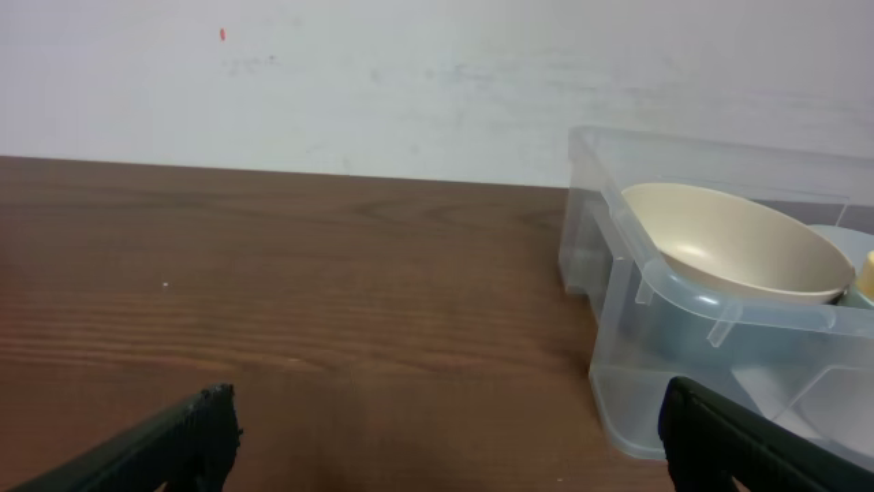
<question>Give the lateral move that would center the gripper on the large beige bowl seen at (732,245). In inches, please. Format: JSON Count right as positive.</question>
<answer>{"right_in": 10.4}</answer>
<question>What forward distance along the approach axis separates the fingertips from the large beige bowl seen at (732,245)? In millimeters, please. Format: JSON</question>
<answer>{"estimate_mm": 287}</answer>
